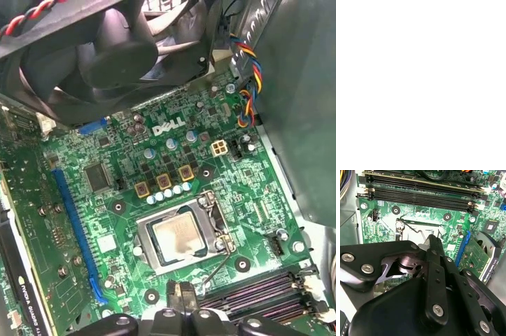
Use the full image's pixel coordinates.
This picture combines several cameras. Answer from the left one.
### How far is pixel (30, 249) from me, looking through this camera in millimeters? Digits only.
152

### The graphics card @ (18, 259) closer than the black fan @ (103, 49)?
No

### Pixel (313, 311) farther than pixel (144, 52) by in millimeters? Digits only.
74

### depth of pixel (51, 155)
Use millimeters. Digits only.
226

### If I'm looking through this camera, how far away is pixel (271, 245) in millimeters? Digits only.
214

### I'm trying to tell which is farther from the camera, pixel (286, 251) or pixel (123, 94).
pixel (286, 251)

